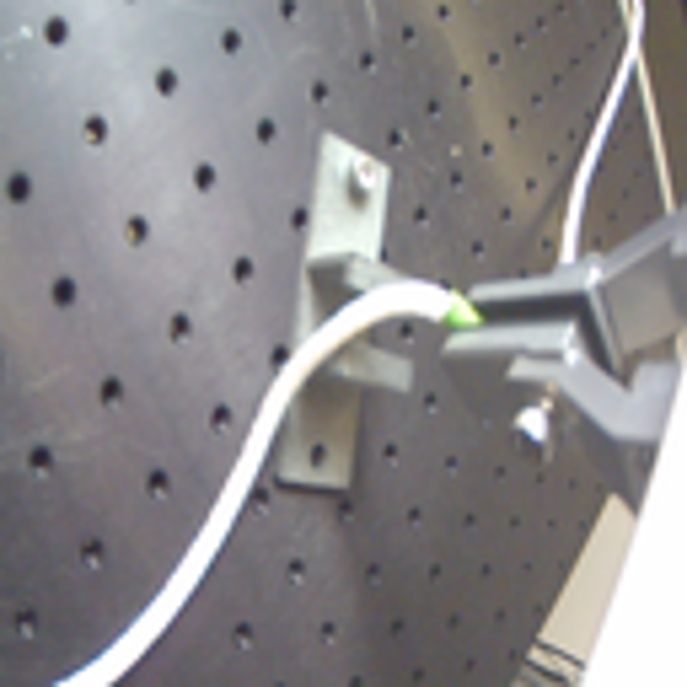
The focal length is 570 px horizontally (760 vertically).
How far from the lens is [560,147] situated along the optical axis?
281 millimetres

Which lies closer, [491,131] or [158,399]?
[158,399]

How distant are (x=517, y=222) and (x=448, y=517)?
10.8 cm

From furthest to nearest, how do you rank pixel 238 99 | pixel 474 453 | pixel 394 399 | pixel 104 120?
pixel 474 453 > pixel 394 399 > pixel 238 99 > pixel 104 120

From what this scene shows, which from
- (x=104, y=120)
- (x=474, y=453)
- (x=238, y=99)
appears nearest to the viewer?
(x=104, y=120)

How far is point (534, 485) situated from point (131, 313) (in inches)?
8.07

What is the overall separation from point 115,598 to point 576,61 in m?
0.308

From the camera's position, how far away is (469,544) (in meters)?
0.242

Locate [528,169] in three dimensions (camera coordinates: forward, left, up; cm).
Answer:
(26.2, -8.8, 6.6)

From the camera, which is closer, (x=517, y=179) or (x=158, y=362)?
(x=158, y=362)

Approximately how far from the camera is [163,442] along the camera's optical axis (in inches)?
6.26

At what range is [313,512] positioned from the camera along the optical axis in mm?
192

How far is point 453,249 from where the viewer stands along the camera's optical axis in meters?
0.230

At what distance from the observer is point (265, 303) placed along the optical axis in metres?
0.179

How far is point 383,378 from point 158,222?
0.078 m

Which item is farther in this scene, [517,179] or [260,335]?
[517,179]

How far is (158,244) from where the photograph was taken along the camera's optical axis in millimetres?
157

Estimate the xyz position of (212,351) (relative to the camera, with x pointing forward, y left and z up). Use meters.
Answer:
(0.168, 0.041, -0.001)

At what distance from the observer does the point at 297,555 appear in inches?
7.43

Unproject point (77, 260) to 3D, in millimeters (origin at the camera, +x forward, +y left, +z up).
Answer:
(142, 74, 18)

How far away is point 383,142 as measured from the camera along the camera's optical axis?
207 mm

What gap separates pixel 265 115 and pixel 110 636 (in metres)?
0.131

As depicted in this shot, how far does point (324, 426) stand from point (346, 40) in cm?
10.5
